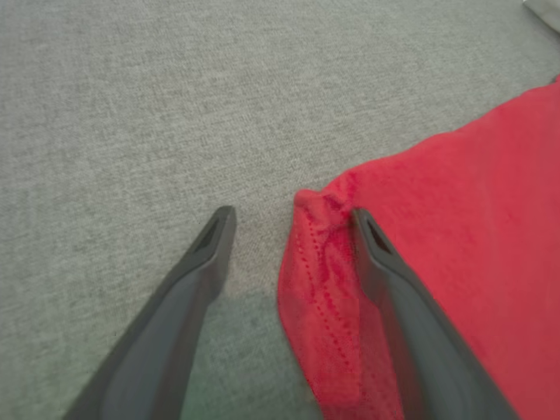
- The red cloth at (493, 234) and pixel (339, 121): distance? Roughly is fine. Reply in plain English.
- Roughly 3 inches.
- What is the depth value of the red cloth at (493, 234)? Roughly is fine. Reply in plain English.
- That's 4 inches.
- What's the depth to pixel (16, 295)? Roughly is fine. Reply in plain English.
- Close to 3 inches.
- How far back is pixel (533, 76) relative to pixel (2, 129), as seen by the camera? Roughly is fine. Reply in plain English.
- Around 3 inches deeper.
